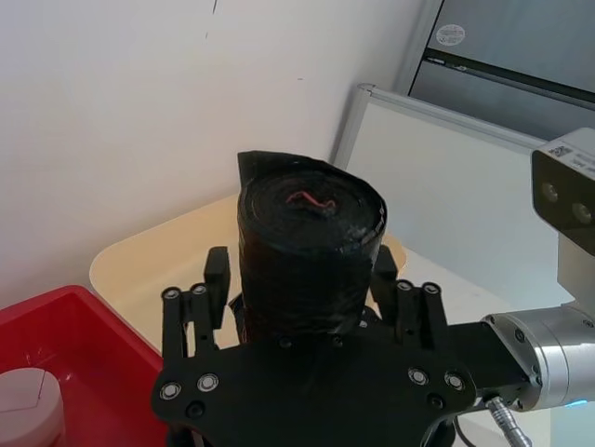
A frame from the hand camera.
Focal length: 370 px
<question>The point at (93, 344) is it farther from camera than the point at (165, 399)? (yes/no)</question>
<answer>Yes</answer>
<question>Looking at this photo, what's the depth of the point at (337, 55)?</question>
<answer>Close to 66.8 cm.</answer>
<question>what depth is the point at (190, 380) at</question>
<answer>10.8 cm, roughly.</answer>
